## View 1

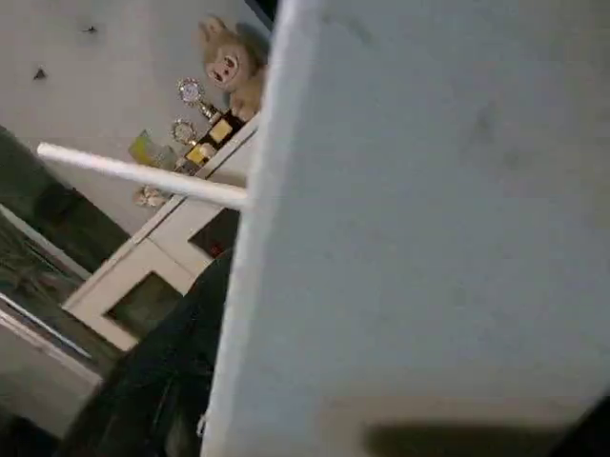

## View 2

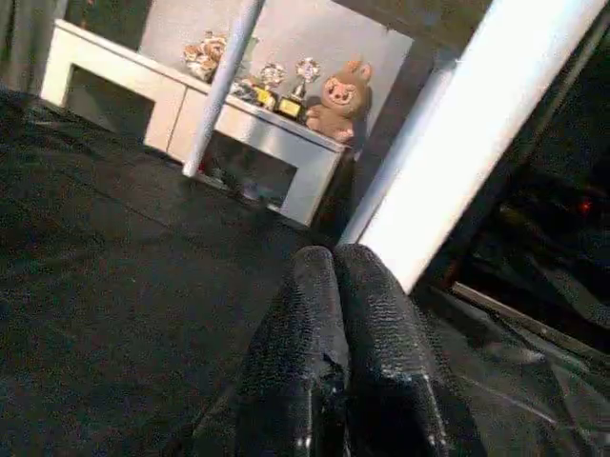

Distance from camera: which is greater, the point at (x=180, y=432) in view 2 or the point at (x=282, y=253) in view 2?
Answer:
point at (x=282, y=253) in view 2
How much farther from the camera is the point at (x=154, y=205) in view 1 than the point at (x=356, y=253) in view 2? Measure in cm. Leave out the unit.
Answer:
88.0
